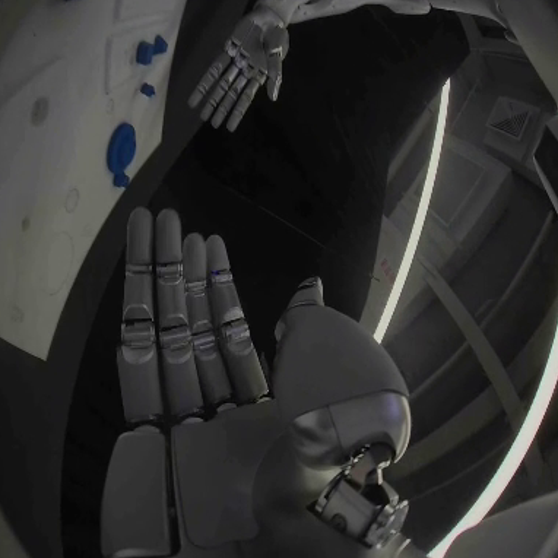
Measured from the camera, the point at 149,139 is 30.4 cm away.
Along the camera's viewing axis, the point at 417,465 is 195.8 cm out.
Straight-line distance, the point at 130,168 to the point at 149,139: 6.8 cm.
